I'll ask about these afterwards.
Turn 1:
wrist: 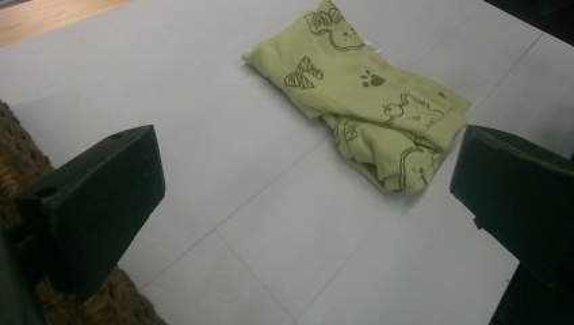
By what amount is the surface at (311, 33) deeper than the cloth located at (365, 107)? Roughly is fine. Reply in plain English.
It's 6 cm farther away.
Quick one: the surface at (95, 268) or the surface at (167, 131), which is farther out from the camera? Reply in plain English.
It's the surface at (167, 131).
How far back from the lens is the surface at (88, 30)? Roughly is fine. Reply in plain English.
33 cm.
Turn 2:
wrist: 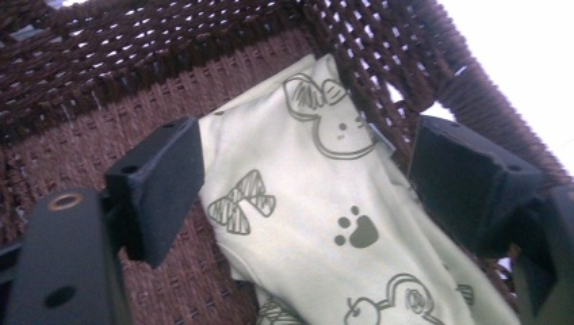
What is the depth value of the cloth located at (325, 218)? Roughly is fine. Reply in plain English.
About 19 cm from the camera.
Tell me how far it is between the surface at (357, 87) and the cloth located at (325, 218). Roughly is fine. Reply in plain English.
About 10 cm.
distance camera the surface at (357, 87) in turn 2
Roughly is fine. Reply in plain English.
Depth: 21 cm.
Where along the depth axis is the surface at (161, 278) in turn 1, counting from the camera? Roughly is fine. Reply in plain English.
Maybe 21 cm.
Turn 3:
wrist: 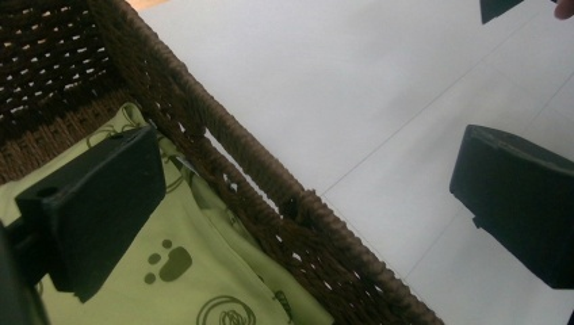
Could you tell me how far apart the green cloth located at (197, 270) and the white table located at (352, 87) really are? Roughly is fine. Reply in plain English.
~24 cm
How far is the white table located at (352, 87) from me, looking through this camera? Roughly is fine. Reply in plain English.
Approximately 32 cm.
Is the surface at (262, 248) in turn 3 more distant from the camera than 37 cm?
no
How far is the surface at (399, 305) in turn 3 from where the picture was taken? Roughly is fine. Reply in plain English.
Maybe 11 cm.
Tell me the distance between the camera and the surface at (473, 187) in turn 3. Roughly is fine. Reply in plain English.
Looks like 8 cm.
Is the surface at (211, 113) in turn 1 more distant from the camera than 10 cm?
yes
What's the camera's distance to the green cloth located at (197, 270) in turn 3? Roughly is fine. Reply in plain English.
18 cm, roughly.
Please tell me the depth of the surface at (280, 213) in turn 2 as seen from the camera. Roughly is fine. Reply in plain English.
The surface at (280, 213) in turn 2 sits about 19 cm away.
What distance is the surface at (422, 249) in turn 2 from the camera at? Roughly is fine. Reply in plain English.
Its depth is about 19 cm.
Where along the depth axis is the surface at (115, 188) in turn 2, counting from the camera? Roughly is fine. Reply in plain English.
Somewhere near 7 cm.
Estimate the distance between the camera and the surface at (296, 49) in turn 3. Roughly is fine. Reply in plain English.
It's about 34 cm away.
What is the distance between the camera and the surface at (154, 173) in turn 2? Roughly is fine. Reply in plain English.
Roughly 7 cm from the viewpoint.
